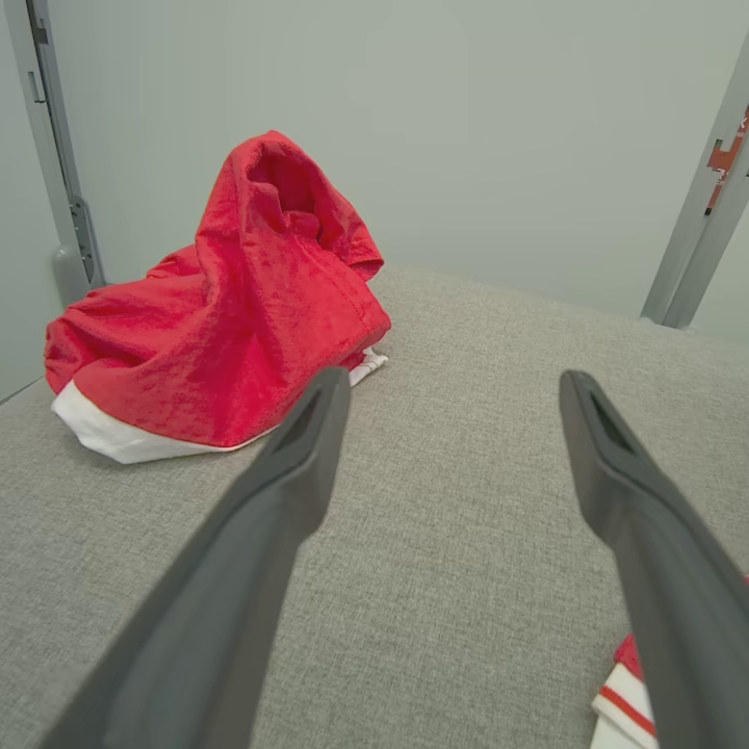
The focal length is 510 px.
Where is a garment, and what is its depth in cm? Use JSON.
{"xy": [191, 346], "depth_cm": 23.6}
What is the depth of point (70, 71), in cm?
75.3
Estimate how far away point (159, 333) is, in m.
0.267
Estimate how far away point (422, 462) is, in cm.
26.5
